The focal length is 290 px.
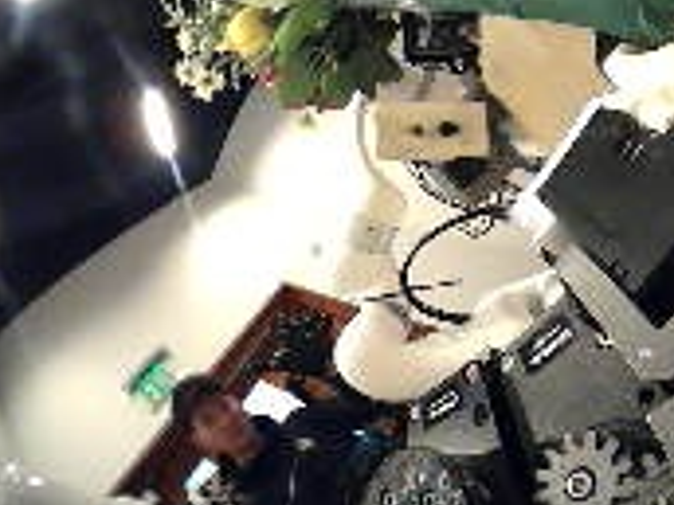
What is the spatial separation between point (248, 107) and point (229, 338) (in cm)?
265.8

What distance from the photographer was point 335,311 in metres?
1.968

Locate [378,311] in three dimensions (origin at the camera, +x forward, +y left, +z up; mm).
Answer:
(455, -59, -89)

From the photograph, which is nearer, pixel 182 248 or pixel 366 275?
pixel 366 275

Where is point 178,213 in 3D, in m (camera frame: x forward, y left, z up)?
(2.899, 1.609, 0.319)

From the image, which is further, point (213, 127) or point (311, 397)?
point (213, 127)

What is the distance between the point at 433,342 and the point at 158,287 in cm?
222.7

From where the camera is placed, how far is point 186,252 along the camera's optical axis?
2.425m

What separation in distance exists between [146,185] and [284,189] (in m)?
1.503

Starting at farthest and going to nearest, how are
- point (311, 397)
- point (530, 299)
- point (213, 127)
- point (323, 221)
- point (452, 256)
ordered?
point (213, 127), point (323, 221), point (452, 256), point (311, 397), point (530, 299)

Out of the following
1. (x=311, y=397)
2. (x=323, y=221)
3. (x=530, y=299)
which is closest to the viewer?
(x=530, y=299)

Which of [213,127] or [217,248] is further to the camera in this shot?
[213,127]

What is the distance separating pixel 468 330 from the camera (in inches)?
16.76

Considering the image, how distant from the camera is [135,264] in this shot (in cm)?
230.9

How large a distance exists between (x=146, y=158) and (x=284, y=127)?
1464mm

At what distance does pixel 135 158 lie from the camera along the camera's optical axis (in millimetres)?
2599

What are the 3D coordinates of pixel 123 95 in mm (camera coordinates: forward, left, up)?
(2198, 2026, 1255)

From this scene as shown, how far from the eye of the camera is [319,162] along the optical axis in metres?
2.567

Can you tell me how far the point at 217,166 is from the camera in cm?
342.0

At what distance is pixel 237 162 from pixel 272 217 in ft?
3.240

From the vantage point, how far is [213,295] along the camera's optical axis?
81.47 inches

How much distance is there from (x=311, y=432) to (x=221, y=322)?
1.238 m

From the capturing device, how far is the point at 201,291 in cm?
209.5
